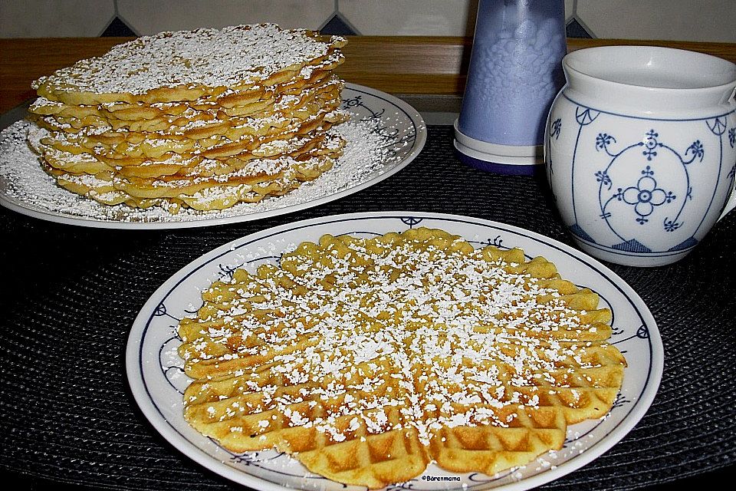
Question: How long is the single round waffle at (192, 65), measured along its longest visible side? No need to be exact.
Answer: 7 in

